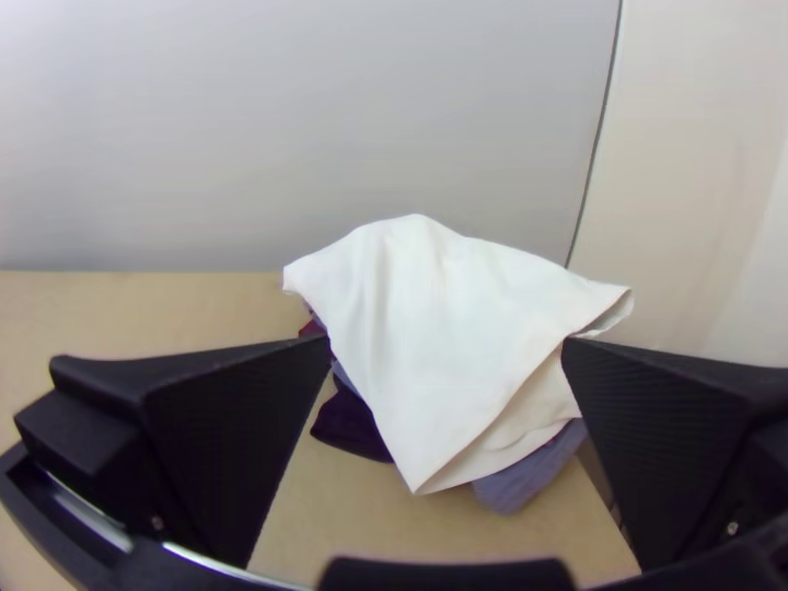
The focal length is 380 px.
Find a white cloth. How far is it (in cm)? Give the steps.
Location: (450, 311)
Edges: (357, 391), (558, 265)
Span in pixels = sqrt((558 - 357)**2 + (391 - 265)**2) = 237 px
Actual span ~ 20.4 cm
Depth = focal length * actual span / span in pixels = 380 * 20.4 / 237 = 32.7 cm
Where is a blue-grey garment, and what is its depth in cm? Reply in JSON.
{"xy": [509, 487], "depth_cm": 25.3}
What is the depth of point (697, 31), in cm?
63.0
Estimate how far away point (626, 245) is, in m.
0.860
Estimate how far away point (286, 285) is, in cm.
36.9
